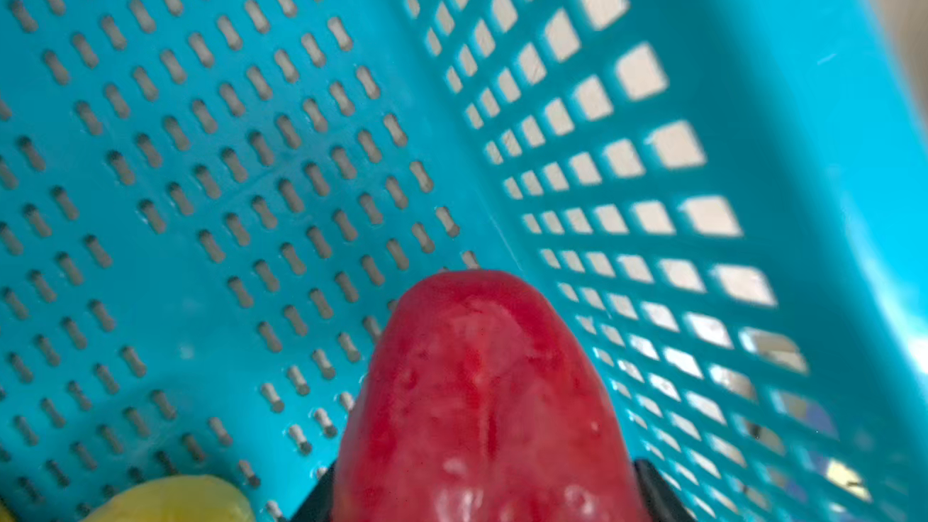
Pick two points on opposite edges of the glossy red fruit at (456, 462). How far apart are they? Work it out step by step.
Actual size ≈ 4.6 cm
Opposite edges: (337, 462), (629, 462)
Size in pixels = 629 - 337 = 292 px
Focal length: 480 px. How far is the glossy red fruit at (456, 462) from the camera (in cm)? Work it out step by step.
Distance = focal length · actual size / size in pixels = 480 · 4.6 / 292 = 7.6 cm
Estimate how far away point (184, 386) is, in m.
0.141
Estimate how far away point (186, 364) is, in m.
0.141
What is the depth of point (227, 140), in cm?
13.8
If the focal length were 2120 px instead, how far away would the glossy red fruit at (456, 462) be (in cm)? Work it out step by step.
Distance = focal length · actual size / size in pixels = 2120 · 4.6 / 292 = 33.4 cm
